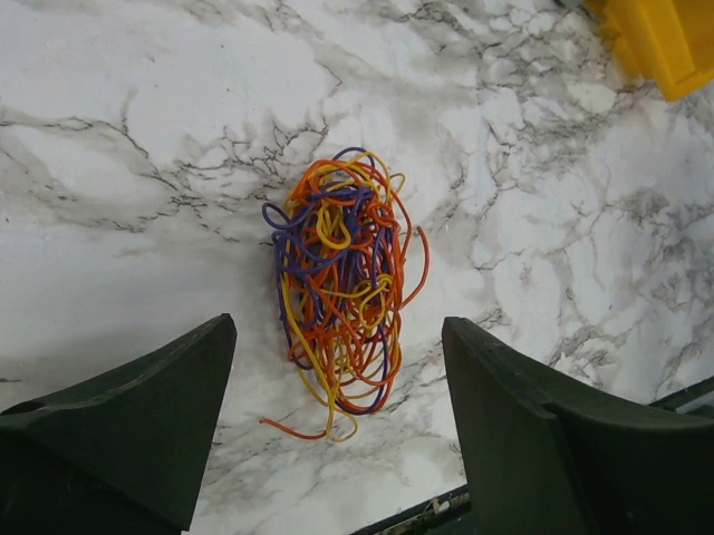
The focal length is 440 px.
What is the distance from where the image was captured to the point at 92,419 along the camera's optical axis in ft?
0.22

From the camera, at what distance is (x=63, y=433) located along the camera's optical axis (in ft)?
0.20

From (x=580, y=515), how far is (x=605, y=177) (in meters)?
0.39

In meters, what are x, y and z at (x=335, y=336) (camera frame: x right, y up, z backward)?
(-0.011, -0.028, -0.192)

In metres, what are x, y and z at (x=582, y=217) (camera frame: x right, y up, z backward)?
(0.188, 0.046, -0.366)

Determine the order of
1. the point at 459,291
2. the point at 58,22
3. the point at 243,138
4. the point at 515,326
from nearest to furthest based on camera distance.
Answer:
1. the point at 58,22
2. the point at 243,138
3. the point at 459,291
4. the point at 515,326

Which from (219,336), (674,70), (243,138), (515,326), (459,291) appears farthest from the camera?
(674,70)

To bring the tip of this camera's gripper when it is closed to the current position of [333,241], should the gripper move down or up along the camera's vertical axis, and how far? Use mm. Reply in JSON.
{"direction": "up", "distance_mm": 32}

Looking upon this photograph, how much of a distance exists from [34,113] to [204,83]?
66 millimetres

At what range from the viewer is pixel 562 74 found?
34.3cm

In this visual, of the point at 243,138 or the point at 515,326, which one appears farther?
the point at 515,326

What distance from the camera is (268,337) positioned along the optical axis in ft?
0.70

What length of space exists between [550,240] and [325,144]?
0.21m

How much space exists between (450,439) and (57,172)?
259 millimetres

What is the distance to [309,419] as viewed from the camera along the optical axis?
0.23 meters

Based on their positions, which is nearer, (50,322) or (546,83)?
(50,322)

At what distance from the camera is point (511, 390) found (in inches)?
3.42

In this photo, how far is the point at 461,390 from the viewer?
0.416 feet

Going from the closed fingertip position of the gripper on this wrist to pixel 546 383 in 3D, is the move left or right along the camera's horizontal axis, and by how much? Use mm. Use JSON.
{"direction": "right", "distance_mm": 44}

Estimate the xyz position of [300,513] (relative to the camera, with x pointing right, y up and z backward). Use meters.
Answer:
(-0.031, -0.126, -0.226)

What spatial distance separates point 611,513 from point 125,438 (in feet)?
0.26

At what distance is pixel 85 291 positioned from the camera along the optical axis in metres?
0.17

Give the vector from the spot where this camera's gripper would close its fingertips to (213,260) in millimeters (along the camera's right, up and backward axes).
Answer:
(-60, 24, -49)

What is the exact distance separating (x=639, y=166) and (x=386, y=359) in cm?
36.3

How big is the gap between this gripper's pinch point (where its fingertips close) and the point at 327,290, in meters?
0.04

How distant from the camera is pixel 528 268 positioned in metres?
0.33
